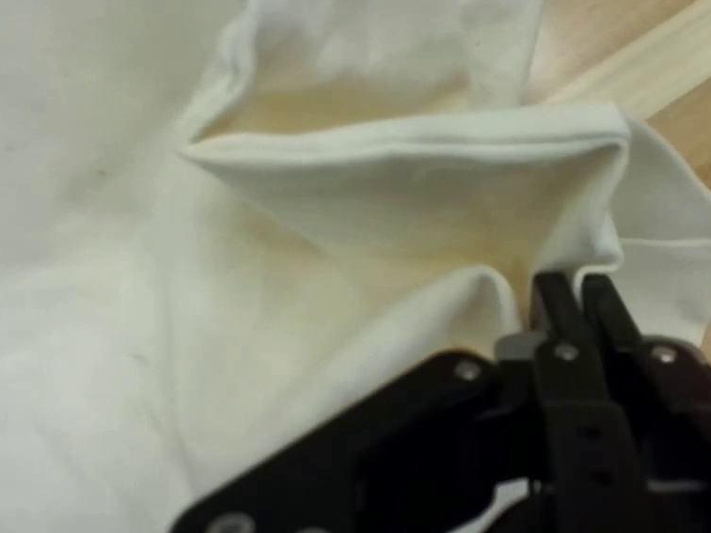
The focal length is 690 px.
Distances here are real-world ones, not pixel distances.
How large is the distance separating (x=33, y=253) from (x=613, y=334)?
15.9cm

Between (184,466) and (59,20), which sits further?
(184,466)

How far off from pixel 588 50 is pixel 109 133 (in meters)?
0.153

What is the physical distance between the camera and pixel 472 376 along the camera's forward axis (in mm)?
115

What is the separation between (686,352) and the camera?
12.1 centimetres

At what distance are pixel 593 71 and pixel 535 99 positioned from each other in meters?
0.024

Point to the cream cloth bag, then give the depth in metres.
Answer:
(38, 238), 0.206 metres

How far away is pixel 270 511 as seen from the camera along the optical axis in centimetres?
8.9

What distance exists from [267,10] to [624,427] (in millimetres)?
155

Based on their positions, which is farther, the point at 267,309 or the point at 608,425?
the point at 267,309

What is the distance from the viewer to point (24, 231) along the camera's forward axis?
0.671 ft

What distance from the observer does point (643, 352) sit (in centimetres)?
12.2

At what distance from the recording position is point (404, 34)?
20.9 cm

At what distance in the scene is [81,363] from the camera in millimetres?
212

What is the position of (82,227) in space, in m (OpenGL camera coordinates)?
(-0.076, 0.011, -0.207)

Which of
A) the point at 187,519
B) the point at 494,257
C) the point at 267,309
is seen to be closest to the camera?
the point at 187,519

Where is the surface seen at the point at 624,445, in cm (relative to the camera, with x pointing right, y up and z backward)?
(3.6, -2.4, -9.0)

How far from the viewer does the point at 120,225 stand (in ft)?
0.688
